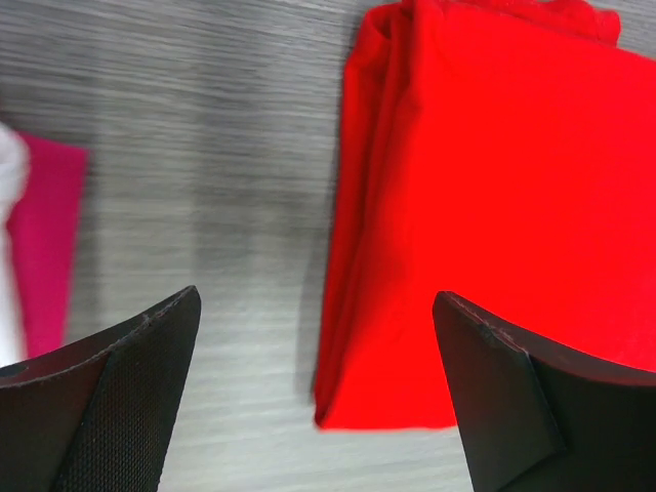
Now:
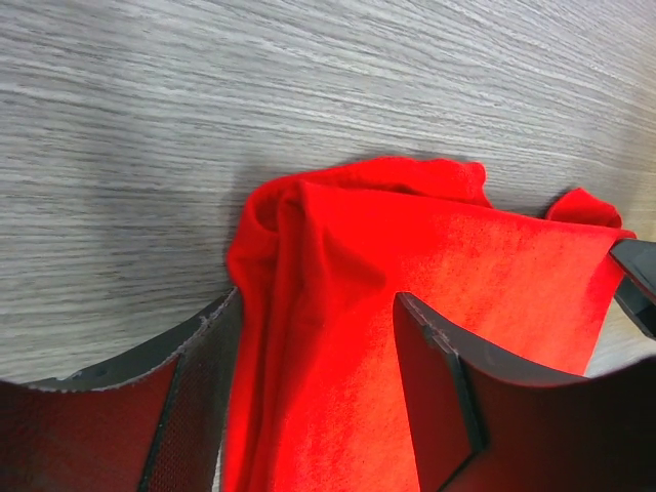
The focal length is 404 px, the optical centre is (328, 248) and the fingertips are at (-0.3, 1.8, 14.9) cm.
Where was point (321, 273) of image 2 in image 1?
[424, 73]
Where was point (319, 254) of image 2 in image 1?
[424, 55]
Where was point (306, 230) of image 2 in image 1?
[414, 34]
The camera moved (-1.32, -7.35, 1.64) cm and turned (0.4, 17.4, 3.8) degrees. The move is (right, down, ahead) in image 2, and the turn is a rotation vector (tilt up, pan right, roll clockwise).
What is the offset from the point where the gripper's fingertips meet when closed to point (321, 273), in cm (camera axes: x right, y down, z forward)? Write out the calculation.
Same point in image 1: (424, 73)
Lens distortion: small
With the camera's turn undone = (424, 73) rotated by (-0.4, -17.4, -3.8) degrees = (288, 78)
Disparity in y = 78 - 273 = -195 px
Pixels from centre = 78 - 248 = -170 px
Depth = (focal length * move down - pixels from centre * move ahead) / disparity = (404 * (-7.35) - (-170) * 1.64) / (-195) = (-2969.4 - (-278.8)) / (-195) = -2690.6 / (-195) = 13.8 cm
Right of the camera = (x - centre x) * depth / focal length = (321 - 328) * 13.8 / 404 = -0.2 cm
Down from the camera = (y - centre y) * depth / focal length = (273 - 248) * 13.8 / 404 = 0.9 cm
From the fingertips = (right, down, depth) - fingertips = (-0.2, 0.9, 13.8) - (-0.3, 1.8, 14.9) = (0.1, -0.9, -1.1) cm
Would the fingertips close on that exact spot? maybe
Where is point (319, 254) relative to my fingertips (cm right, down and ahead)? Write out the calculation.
Same point in image 1: (424, 55)
Lens distortion: small
With the camera's turn undone = (424, 55) rotated by (-0.4, -17.4, -3.8) degrees = (287, 61)
Disparity in y = 61 - 254 = -193 px
Pixels from centre = 61 - 248 = -187 px
Depth = (focal length * move down - pixels from centre * move ahead) / disparity = (404 * (-7.35) - (-187) * 1.64) / (-193) = (-2969.4 - (-306.68)) / (-193) = -2662.72 / (-193) = 13.8 cm
Right of the camera = (x - centre x) * depth / focal length = (319 - 328) * 13.8 / 404 = -0.3 cm
Down from the camera = (y - centre y) * depth / focal length = (254 - 248) * 13.8 / 404 = 0.2 cm
From the fingertips = (right, down, depth) - fingertips = (-0.3, 0.2, 13.8) - (-0.3, 1.8, 14.9) = (0.0, -1.6, -1.1) cm
Would the fingertips close on that exact spot? no
